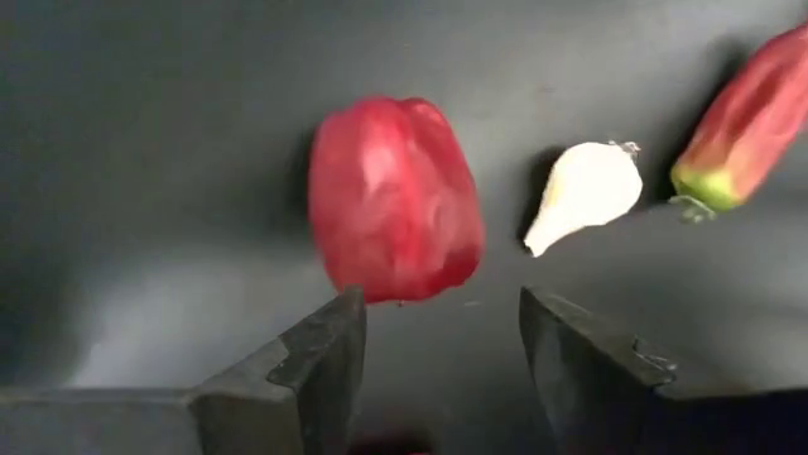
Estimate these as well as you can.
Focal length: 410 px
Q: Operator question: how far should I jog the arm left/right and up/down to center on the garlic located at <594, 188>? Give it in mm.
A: right by 78, up by 8
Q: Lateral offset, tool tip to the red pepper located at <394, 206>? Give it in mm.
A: left by 15
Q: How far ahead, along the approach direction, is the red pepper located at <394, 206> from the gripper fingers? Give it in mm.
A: 35
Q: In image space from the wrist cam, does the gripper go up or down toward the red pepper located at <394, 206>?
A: up
